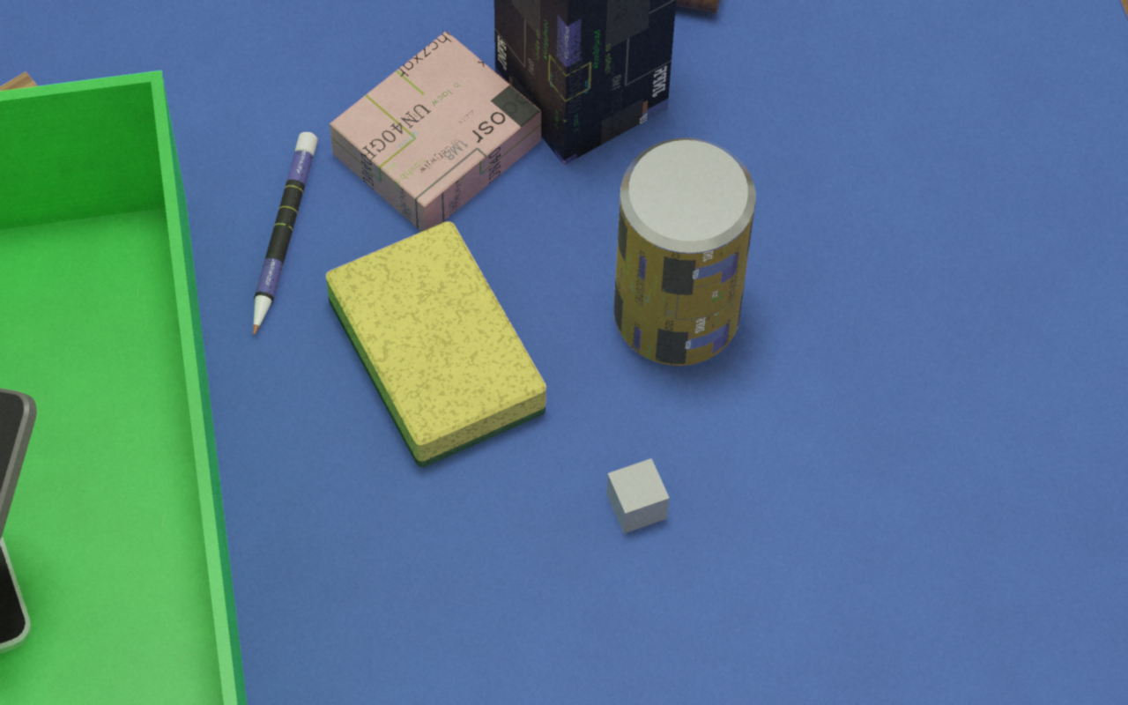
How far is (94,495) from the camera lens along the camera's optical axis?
144.7 centimetres

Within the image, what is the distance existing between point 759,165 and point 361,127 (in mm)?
215

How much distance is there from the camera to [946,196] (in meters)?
1.543

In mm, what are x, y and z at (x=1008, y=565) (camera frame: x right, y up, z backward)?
(222, -106, -1438)

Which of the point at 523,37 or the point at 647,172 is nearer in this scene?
the point at 647,172

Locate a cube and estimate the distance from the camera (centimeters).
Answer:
(637,495), 142.8 centimeters

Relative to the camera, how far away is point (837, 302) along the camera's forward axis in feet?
4.956

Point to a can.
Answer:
[682,250]

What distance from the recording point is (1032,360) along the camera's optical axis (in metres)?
1.495

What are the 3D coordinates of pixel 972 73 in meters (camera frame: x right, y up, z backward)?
(0.225, 0.153, -1.582)

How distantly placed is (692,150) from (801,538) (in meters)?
0.203

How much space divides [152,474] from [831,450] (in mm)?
345

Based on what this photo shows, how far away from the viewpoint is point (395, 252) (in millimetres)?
1489

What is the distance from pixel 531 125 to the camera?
1534 millimetres

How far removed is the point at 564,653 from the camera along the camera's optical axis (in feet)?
4.632

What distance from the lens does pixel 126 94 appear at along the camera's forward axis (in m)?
1.434

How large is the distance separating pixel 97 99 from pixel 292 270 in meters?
0.147
